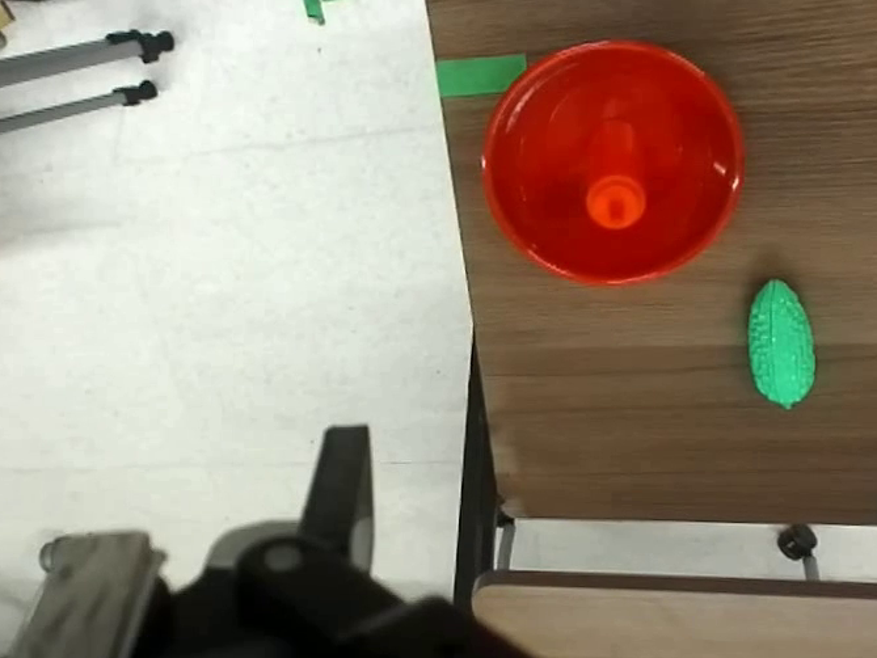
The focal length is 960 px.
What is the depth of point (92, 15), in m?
1.427
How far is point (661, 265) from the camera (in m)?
0.642
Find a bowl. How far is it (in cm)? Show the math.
Position in the image: (534, 203)
Edges: (483, 162), (743, 162)
Size in the image = 743 - 483 = 260 px
True size ≈ 15.9 cm
Depth = focal length × true size / size in the image = 960 × 15.9 / 260 = 58.7 cm
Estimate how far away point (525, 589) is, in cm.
86.4
